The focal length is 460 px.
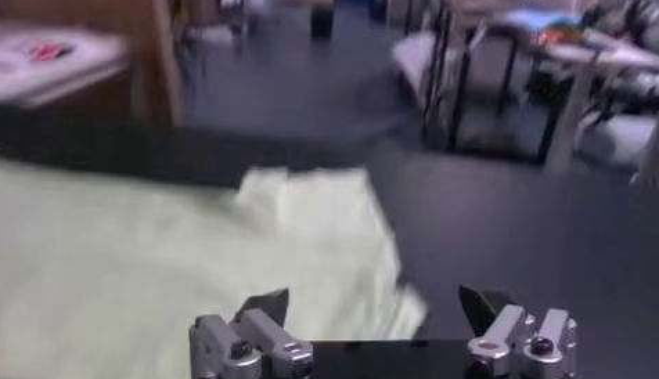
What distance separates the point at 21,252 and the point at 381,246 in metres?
0.382

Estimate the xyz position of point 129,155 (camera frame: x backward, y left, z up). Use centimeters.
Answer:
(-70.9, 30.4, 5.2)

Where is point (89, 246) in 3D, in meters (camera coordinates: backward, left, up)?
(-0.500, 0.257, -0.062)

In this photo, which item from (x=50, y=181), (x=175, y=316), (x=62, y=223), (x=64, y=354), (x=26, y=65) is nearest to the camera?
(x=64, y=354)

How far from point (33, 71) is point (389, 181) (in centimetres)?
91.8

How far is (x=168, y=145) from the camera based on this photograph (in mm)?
746

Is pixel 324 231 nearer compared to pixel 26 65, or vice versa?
pixel 324 231

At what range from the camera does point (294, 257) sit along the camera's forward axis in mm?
497

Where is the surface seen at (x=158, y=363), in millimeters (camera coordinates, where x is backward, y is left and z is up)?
(-360, 133, -135)

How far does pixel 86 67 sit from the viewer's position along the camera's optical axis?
117.1cm

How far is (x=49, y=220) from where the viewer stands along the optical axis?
0.544 m

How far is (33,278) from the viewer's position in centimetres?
44.9

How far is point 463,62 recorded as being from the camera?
6.974 feet

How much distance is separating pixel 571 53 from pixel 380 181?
130.4 centimetres

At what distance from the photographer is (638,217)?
600 millimetres

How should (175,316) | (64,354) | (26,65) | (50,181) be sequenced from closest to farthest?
(64,354) < (175,316) < (50,181) < (26,65)

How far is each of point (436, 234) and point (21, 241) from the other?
0.464 m

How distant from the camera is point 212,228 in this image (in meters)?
0.542

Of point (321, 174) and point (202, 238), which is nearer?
point (202, 238)

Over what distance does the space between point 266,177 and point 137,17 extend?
3.489 ft

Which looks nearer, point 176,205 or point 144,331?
point 144,331

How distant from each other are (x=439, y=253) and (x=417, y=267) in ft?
0.127

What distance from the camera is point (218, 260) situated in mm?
487
